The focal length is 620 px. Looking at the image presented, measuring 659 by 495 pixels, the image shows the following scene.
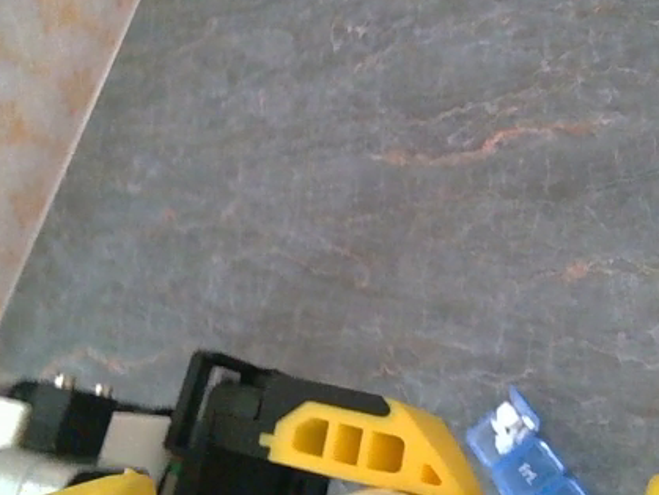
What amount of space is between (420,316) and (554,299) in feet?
0.317

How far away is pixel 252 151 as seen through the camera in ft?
1.845

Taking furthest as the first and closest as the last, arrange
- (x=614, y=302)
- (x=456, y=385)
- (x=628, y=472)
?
(x=456, y=385)
(x=614, y=302)
(x=628, y=472)

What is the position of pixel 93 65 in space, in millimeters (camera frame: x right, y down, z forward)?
(-277, -216, 770)

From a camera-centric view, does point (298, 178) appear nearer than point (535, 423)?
No

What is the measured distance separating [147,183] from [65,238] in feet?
0.396

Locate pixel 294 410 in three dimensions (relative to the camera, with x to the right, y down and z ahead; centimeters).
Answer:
(-1.0, 5.0, 18.7)

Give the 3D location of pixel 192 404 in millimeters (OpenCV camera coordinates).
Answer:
(-45, 53, 209)

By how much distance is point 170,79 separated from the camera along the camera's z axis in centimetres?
64.2

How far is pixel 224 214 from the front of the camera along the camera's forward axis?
563mm

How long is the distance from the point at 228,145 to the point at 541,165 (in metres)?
0.290

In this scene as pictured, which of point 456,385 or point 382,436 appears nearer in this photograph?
point 382,436

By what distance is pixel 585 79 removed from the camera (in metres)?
0.414

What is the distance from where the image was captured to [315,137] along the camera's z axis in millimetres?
528

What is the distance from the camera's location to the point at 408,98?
48.8 centimetres

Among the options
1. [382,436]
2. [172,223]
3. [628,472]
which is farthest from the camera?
[172,223]

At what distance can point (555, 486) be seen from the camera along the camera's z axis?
0.346m

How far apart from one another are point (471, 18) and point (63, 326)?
486 mm

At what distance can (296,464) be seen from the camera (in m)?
0.180

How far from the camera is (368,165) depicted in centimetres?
49.3

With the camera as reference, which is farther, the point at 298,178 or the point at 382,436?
the point at 298,178

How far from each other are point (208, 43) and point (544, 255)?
0.399m
